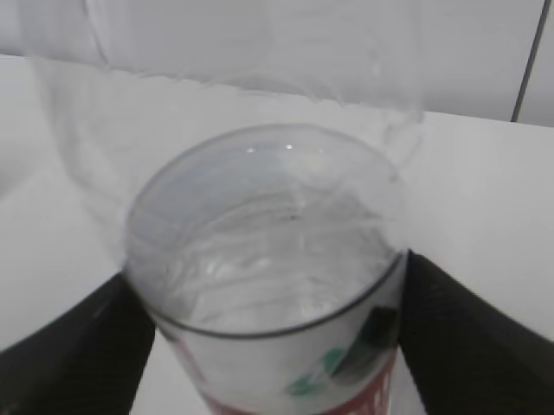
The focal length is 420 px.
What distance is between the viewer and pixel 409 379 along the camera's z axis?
7.35 inches

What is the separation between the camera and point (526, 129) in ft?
0.98

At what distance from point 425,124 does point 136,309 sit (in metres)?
0.28

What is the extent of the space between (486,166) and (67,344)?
26.8 cm

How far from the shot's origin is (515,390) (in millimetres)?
70

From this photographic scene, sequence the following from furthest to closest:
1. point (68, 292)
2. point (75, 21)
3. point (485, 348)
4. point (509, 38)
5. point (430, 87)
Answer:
point (75, 21)
point (430, 87)
point (509, 38)
point (68, 292)
point (485, 348)

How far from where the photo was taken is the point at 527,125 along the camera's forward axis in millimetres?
303

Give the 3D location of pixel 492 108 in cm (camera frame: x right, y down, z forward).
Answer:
(16.1, -6.3, 32.3)

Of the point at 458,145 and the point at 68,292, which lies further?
the point at 458,145

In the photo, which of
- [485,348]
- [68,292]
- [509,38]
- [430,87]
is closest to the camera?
[485,348]

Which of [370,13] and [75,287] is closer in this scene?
[75,287]

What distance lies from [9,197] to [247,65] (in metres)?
0.22

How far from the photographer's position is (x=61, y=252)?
0.896ft

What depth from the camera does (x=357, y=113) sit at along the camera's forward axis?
1.128ft

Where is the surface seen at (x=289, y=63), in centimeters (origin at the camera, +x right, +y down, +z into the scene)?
(0.9, -11.1, 36.7)

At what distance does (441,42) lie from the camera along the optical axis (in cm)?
31.0

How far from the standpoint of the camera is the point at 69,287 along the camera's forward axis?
0.822ft

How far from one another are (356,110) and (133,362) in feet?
0.94

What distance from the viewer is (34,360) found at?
71mm

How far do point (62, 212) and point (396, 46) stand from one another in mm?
274

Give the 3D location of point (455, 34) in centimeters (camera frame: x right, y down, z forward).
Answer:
(12.4, -11.1, 30.2)

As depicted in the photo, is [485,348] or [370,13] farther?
[370,13]

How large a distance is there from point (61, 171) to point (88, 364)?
0.985 ft
